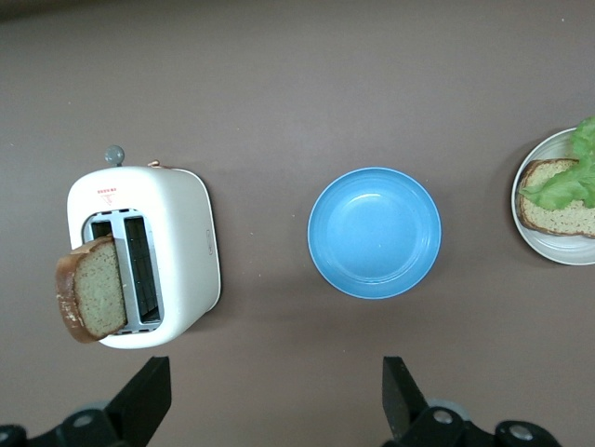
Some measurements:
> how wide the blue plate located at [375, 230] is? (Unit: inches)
Probably around 7.7 inches.
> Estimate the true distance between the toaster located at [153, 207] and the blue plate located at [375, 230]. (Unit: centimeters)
About 31.6 centimeters.
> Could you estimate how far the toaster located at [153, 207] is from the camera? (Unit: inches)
It's roughly 16.4 inches from the lens.
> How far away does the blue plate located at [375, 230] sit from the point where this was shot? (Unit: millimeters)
552 millimeters or so.
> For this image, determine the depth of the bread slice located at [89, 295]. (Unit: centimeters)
It's about 37.5 centimeters away.
